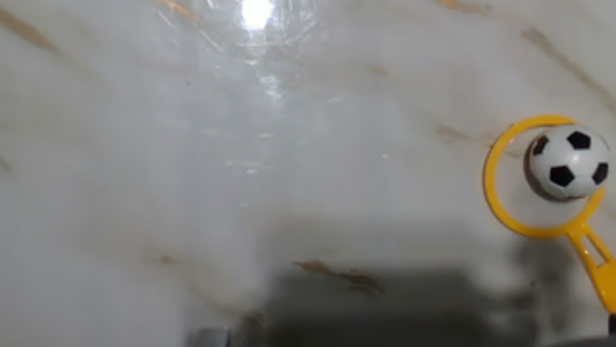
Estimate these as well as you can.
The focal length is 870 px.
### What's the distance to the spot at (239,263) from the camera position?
The spot at (239,263) sits about 43 cm away.

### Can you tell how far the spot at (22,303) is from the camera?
The depth is 43 cm.

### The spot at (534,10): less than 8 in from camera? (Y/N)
N.

